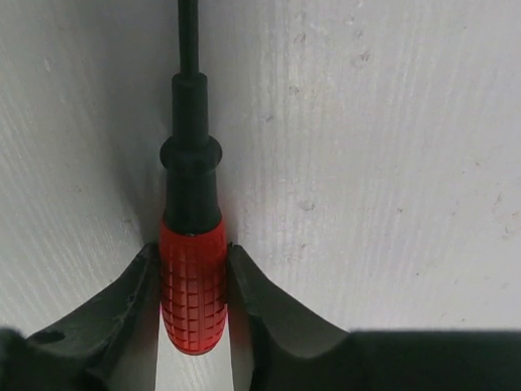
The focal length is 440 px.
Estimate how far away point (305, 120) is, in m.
0.121
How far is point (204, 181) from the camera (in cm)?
11.8
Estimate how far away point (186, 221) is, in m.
0.123
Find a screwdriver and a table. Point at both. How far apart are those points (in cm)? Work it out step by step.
Screwdriver: pixel (193, 293), depth ≈ 13.6 cm
Table: pixel (427, 156), depth ≈ 13.0 cm
Gap across the image ≈ 8.2 cm
Depth gap = 13.6 − 13.0 = 0.6 cm
Total distance = √(gap across the image² + depth gap²) = √(8.2² + 0.6²) = 8.2 cm
